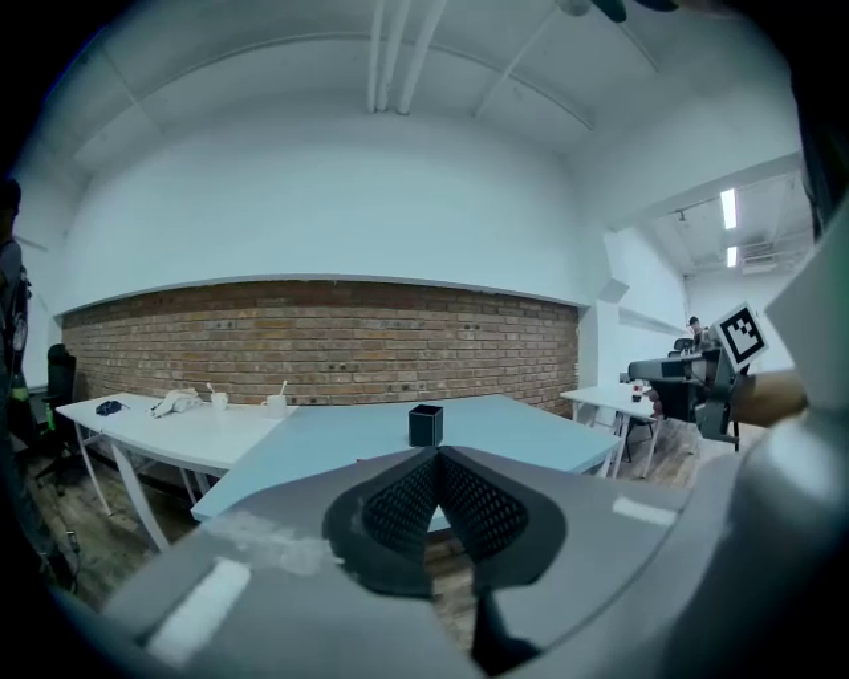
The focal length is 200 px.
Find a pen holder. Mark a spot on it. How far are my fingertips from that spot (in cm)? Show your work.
Where the fingertips would meet: pixel (440, 435), depth ≈ 11.0 cm
Pen holder: pixel (426, 425), depth ≈ 55.1 cm
Ahead = object depth - fingertip depth = 55.1 - 11.0 = 44.1 cm
Right of the fingertips ≈ -0.8 cm
Down from the fingertips ≈ 18.2 cm
Straight-line distance = sqrt(ahead^2 + right^2 + down^2) = sqrt(44.1^2 + (-0.8)^2 + 18.2^2) = 47.7 cm
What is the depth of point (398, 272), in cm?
92.1
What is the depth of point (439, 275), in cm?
97.8
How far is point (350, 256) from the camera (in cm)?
85.9
